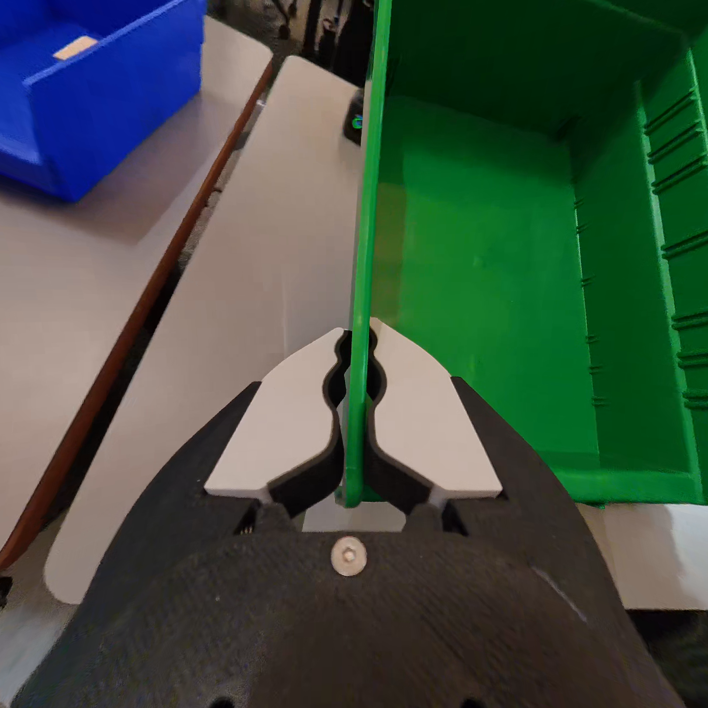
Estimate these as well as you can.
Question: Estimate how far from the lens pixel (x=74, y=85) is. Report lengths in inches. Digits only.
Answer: 8.8

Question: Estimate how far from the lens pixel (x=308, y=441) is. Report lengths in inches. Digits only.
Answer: 2.9

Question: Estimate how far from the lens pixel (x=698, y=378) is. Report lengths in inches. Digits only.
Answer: 6.4

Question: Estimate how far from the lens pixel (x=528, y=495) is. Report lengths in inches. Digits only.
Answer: 2.5

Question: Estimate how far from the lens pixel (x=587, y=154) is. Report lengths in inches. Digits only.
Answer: 9.3

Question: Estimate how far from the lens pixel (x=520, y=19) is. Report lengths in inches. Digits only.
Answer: 7.2

